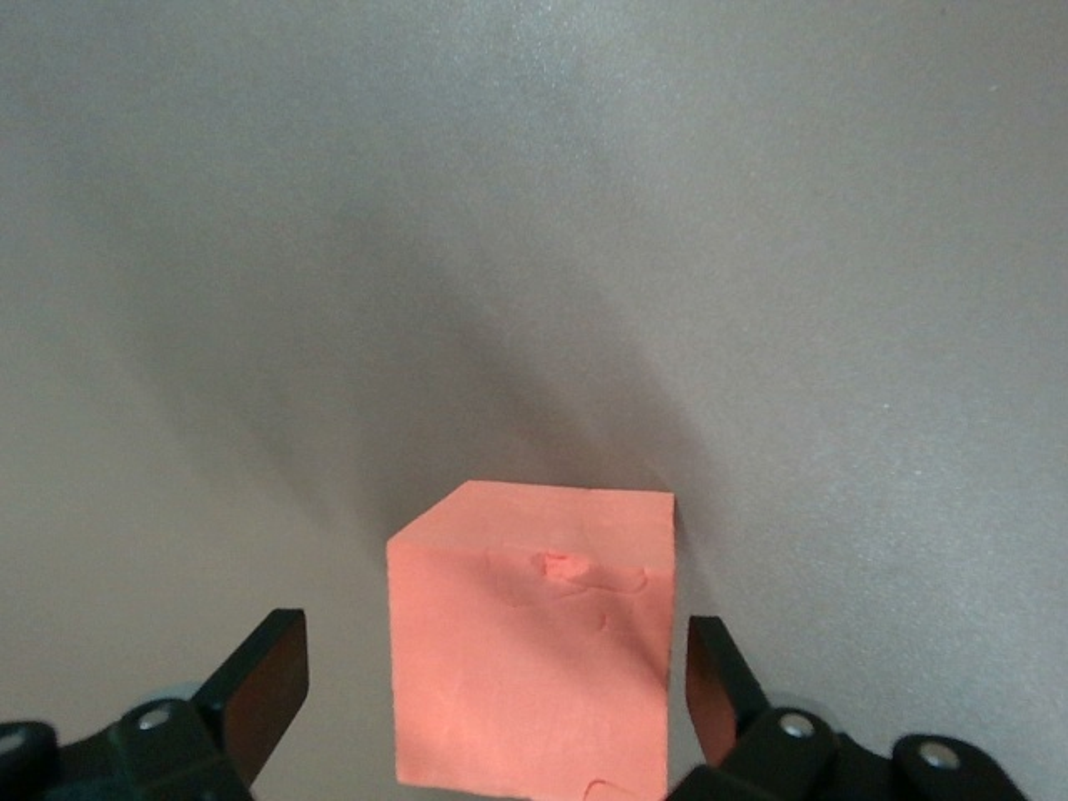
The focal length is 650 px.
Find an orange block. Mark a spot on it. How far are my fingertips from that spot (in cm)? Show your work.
Where the fingertips would meet: pixel (498, 652), depth ≈ 16.4 cm
Orange block: pixel (531, 593), depth ≈ 13.1 cm
Forward = object depth - fingertip depth = 13.1 - 16.4 = -3.3 cm
Right of the fingertips ≈ 0.9 cm
Down from the fingertips ≈ -2.5 cm
Total distance = sqrt(forward^2 + right^2 + down^2) = sqrt((-3.3)^2 + 0.9^2 + (-2.5)^2) = 4.2 cm
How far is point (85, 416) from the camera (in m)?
0.221
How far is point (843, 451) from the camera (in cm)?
17.5
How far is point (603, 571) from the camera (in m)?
0.128
